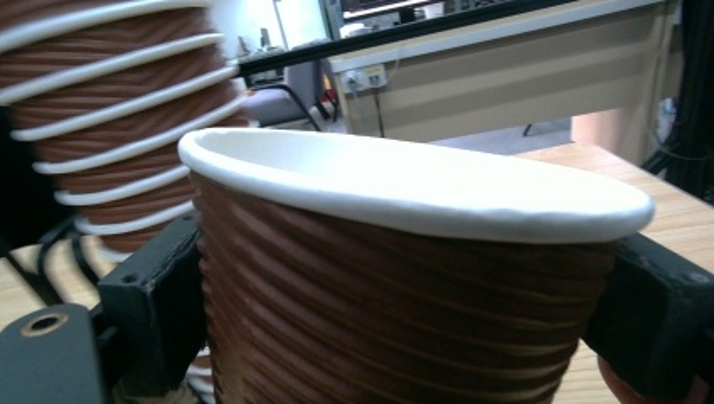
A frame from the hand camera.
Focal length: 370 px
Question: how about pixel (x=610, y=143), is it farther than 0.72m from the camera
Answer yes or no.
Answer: Yes.

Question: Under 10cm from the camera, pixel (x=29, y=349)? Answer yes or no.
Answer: Yes.

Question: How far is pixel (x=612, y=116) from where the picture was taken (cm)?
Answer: I'd estimate 161.2cm.

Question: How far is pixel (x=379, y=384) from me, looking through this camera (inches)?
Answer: Around 2.2in.

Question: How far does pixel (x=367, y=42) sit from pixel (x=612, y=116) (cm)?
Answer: approx 125.4cm

